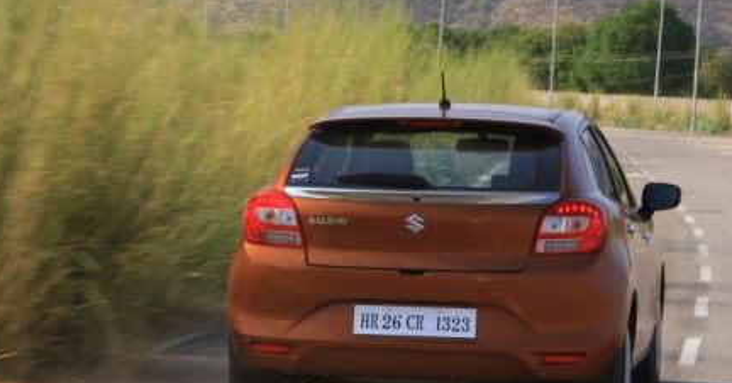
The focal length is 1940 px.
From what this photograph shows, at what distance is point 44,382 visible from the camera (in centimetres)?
1026

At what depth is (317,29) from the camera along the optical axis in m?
20.5

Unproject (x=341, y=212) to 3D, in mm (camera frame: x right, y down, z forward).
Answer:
(-105, 91, 8305)

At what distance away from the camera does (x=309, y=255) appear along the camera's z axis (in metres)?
8.33

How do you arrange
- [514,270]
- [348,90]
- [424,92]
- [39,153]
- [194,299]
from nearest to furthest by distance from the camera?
[514,270] → [39,153] → [194,299] → [348,90] → [424,92]

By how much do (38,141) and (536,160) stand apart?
3038 millimetres

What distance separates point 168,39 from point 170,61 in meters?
0.14

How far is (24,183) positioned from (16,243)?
0.31m

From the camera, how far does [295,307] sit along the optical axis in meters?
8.30

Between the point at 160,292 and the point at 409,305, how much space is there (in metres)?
4.69

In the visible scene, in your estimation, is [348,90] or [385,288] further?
[348,90]

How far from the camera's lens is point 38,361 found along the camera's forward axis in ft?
35.0

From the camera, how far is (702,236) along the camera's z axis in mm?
23000

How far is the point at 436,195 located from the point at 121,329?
4.09 metres

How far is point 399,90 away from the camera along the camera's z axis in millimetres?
23820

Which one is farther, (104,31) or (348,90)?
(348,90)

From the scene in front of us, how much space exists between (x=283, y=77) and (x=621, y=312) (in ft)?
32.9

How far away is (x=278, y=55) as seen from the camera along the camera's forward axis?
61.4 ft

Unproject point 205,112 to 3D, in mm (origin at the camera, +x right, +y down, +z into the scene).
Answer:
(-1121, -552, 13589)

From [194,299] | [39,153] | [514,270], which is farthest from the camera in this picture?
[194,299]

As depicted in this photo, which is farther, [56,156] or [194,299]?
[194,299]

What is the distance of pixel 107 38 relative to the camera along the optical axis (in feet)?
36.6

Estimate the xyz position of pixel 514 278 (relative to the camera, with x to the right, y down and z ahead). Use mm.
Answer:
(621, 366, 8155)
